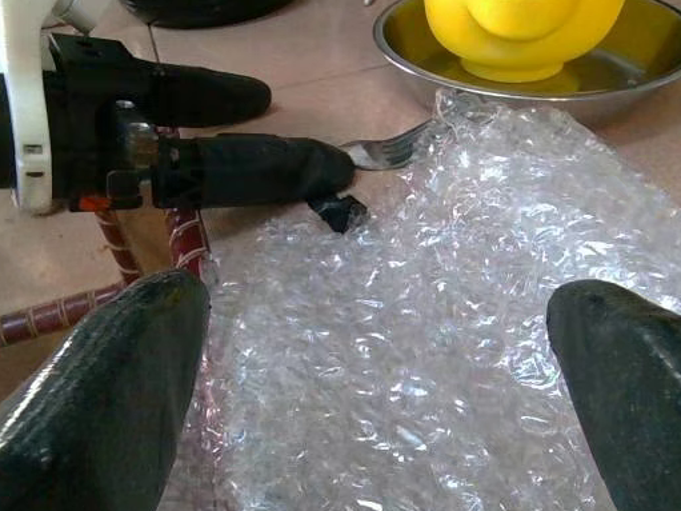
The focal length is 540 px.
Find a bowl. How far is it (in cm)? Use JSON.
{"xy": [515, 19], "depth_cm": 23.7}
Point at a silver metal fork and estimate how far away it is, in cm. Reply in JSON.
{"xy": [391, 152], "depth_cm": 26.2}
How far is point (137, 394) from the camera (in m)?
0.07
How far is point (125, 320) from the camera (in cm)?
7.4
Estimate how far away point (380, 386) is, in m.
0.14
